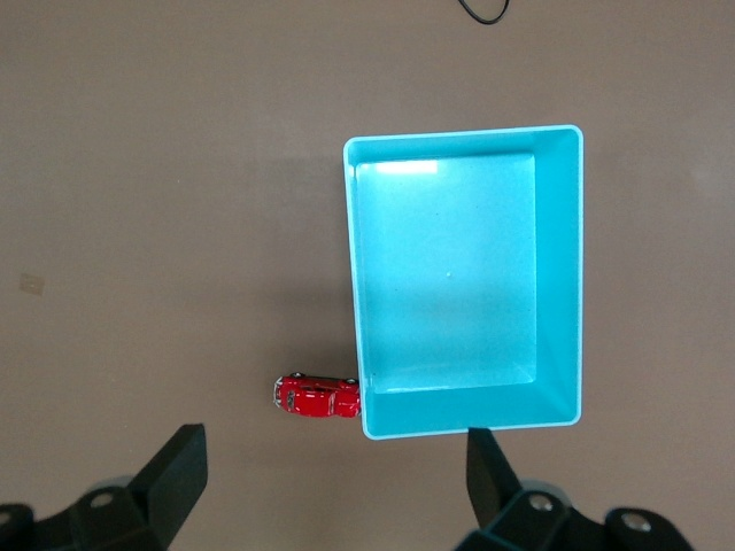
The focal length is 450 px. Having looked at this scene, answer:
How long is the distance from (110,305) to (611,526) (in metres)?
0.598

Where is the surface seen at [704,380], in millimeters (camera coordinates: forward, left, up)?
(586, -445, -138)

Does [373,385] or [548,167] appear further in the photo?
[373,385]

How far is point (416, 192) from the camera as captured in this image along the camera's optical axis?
54.6cm

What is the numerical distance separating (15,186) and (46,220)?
5.3 centimetres

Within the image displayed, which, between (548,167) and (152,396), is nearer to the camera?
(548,167)

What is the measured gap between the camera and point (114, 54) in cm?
51.8

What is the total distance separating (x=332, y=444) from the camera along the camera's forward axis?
0.588 metres

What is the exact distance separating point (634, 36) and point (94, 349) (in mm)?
771

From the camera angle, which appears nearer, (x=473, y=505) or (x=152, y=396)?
(x=473, y=505)

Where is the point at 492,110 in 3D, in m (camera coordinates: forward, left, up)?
(0.535, -0.147, 0.201)

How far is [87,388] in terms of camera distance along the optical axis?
0.571 m

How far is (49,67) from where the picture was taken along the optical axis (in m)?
0.519

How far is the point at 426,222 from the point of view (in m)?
0.551

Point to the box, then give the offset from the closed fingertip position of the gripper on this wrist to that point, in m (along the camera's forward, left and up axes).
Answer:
(471, 413), offset (0.353, -0.129, -0.100)

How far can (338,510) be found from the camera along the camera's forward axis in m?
0.600

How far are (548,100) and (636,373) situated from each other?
371 mm

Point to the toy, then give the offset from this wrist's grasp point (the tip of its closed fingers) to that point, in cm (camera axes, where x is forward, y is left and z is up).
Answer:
[316,397], offset (37.8, 5.5, -8.7)

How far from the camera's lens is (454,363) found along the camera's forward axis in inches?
22.65
